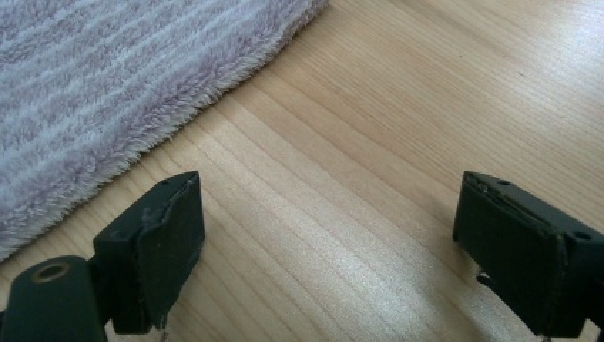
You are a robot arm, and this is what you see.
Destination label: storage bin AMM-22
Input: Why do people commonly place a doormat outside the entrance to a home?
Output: A doormat allows people to wipe dirt and moisture from their shoes before entering.
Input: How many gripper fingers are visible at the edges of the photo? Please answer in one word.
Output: Two
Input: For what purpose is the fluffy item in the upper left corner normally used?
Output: Drying or wiping things
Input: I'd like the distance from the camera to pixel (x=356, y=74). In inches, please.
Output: roughly 5.3 in
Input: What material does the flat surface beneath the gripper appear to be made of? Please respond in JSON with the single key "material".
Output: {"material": "wood"}
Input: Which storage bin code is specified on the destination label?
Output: AMM-22
